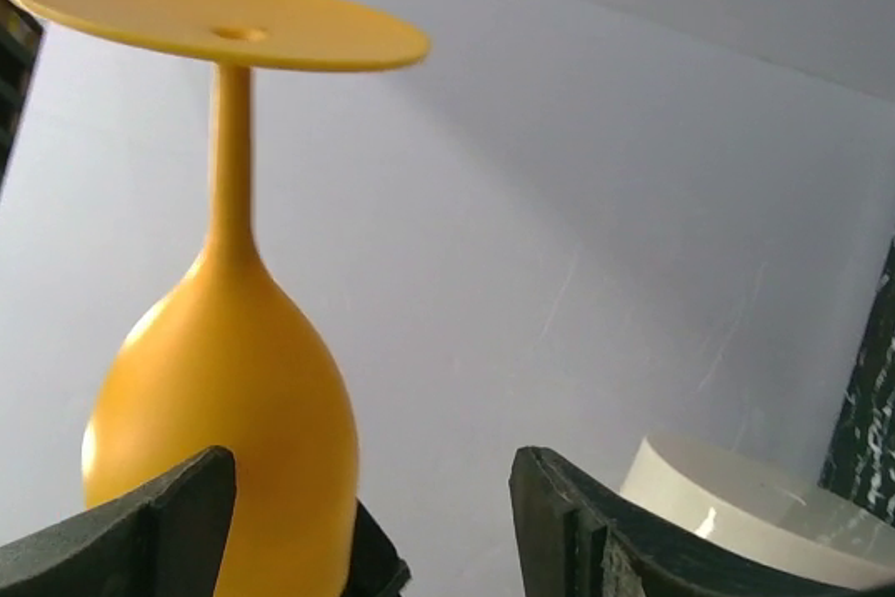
Q: At what distance from the camera does the thin yellow disc @ (237, 20) appear?
A: Approx. 13.4 centimeters
Q: Tell me whether the thin yellow disc @ (237, 20) is left or right of the end effector.
A: Left
